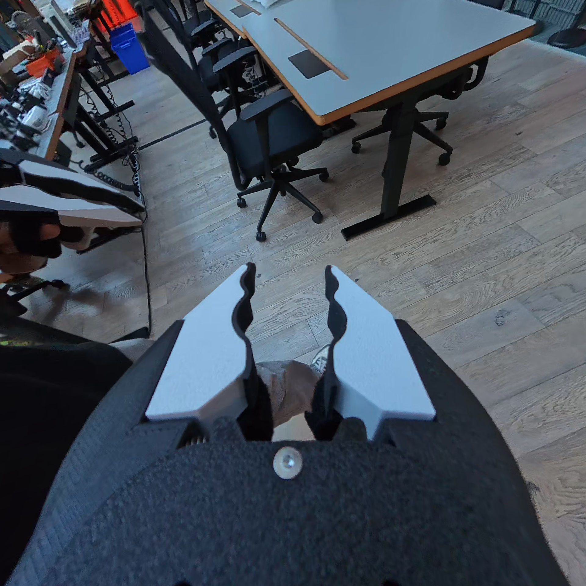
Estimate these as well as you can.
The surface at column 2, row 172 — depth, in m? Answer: Looks like 0.219 m.
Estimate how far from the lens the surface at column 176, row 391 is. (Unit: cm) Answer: About 6.7 cm from the camera.
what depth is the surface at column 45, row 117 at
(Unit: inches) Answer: Its depth is about 52.0 in.
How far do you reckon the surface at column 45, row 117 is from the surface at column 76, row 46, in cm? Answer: Approximately 152.9 cm.
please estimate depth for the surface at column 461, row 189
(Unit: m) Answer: Approximately 1.470 m.
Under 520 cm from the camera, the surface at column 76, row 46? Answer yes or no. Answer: Yes.
